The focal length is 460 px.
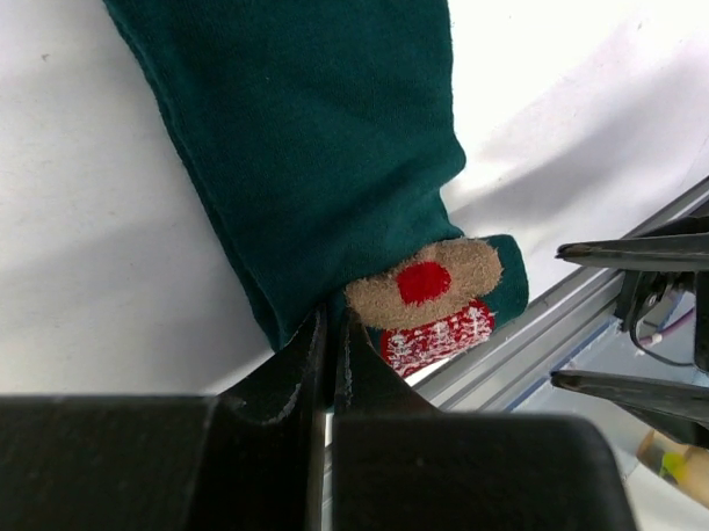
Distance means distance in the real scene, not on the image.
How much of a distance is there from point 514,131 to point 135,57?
149 millimetres

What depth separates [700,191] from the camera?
1.264 ft

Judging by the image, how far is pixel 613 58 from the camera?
215mm

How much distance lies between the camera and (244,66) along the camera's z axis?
10.6 centimetres

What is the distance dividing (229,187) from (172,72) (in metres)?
0.030

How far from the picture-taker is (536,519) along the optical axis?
29 mm

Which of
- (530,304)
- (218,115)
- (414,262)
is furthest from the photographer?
(530,304)

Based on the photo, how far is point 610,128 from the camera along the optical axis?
0.242m

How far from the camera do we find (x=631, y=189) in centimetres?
29.2

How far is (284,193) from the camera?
0.126m

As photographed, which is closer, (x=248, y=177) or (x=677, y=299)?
(x=248, y=177)

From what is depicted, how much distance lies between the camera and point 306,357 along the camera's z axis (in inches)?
3.98

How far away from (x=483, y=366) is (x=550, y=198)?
0.326 ft

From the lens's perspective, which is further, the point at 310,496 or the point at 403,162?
the point at 403,162

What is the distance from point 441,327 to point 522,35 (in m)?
0.115

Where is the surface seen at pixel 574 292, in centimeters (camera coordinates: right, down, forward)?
(14.6, 1.8, 29.8)

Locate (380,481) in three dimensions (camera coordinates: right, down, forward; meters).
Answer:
(0.002, 0.015, 0.031)

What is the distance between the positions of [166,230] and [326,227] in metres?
0.045

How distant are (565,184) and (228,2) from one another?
196mm

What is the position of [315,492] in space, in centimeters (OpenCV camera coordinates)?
(-0.7, 4.1, 8.2)

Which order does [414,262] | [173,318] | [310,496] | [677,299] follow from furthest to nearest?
[677,299], [414,262], [173,318], [310,496]

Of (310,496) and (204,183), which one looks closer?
(310,496)

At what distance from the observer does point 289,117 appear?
0.385 ft
